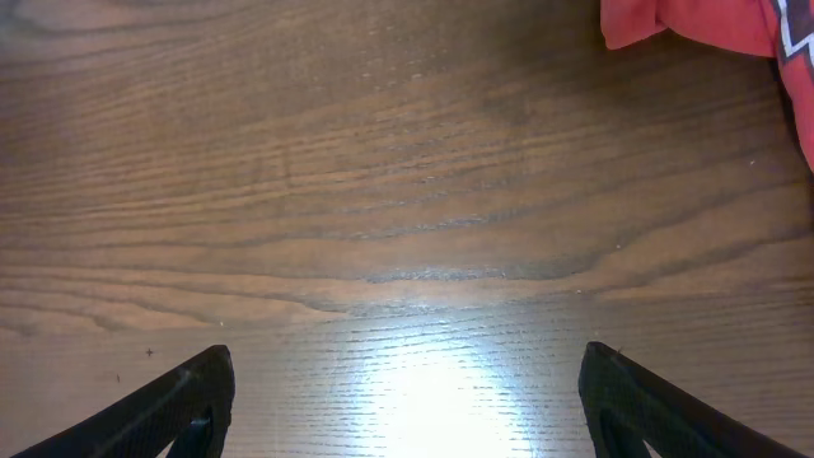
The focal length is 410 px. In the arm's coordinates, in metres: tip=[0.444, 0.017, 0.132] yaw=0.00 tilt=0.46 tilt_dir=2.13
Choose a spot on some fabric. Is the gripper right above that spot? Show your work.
Fabric: at (761, 27)
Going straight down, the gripper lands at: (469, 280)
Error right in the picture ≈ 0.126 m
Error up in the picture ≈ 0.119 m
Picture right, in the arm's axes = (cos(yaw), sin(yaw)) = (cos(0.00), sin(0.00)) = (1.000, 0.000)
Picture up, in the arm's axes = (-sin(yaw), cos(yaw)) = (0.000, 1.000)
Move = error right · picture right + error up · picture up = 0.126 · (1.000, 0.000) + 0.119 · (0.000, 1.000) = (0.126, 0.119) m
Target = tip + move = (0.444, 0.017) + (0.126, 0.119) = (0.570, 0.136) m
Length of the move = √(0.126² + 0.119²) = 0.173 m
Lined up (within 0.02 m)? 0.173 ≥ 0.02, so no
